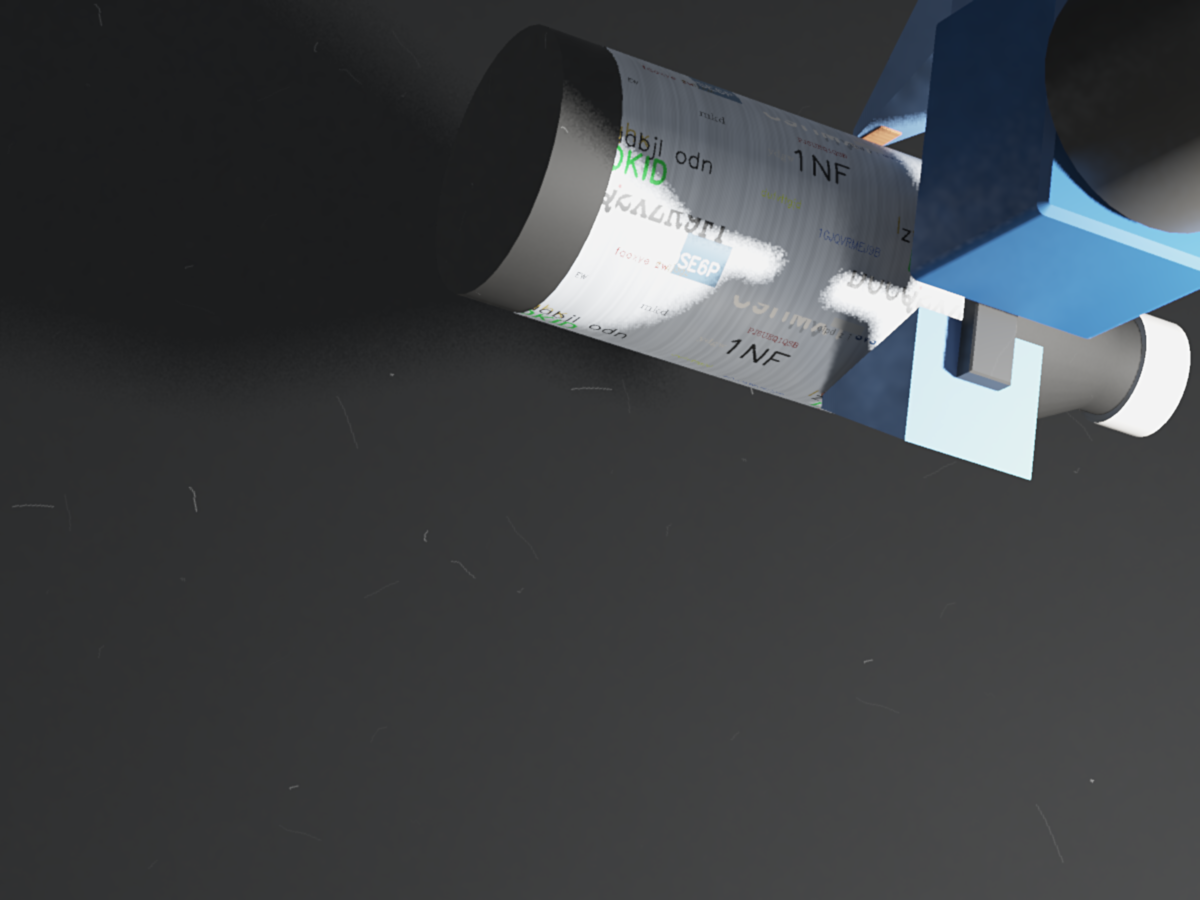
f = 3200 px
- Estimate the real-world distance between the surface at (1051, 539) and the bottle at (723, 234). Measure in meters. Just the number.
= 0.337
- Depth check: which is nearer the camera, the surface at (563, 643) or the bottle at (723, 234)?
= bottle at (723, 234)
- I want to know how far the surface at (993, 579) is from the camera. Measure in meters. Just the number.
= 1.023
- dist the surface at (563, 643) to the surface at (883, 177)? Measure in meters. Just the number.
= 0.306
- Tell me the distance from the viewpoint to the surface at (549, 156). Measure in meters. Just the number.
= 0.705
